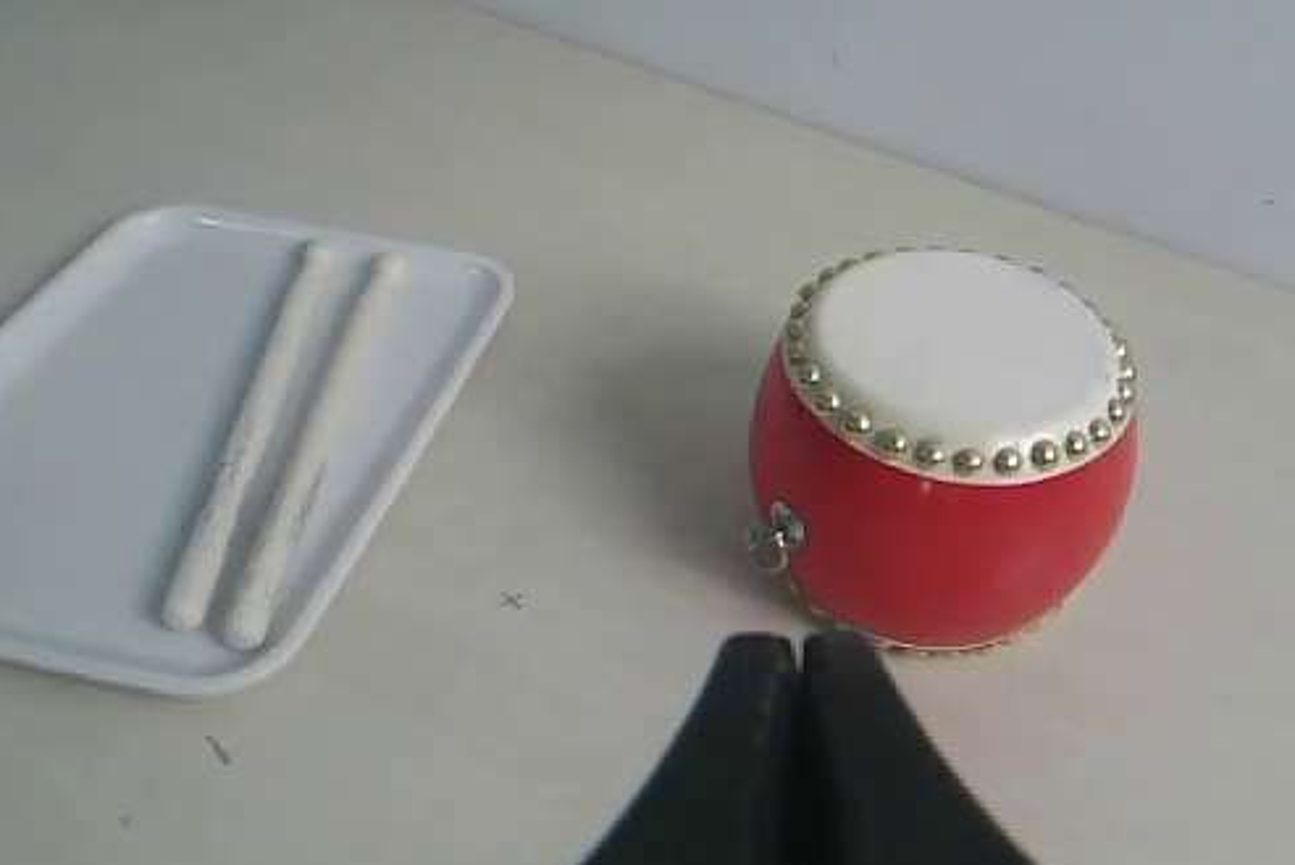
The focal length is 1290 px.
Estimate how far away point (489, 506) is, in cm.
50.3
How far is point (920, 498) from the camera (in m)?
0.41
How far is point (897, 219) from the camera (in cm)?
67.6
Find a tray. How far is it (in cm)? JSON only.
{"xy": [82, 398], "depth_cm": 52.9}
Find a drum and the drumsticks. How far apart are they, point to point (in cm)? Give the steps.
Drum: at (941, 498), depth: about 40.5 cm
Drumsticks: at (308, 448), depth: about 51.1 cm
Offset in the image plane: about 23.7 cm
Depth offset = 51.1 - 40.5 = 10.6 cm
Total distance = sqrt(offset in the image plane^2 + depth offset^2) = sqrt(23.7^2 + 10.6^2) = 26.0 cm
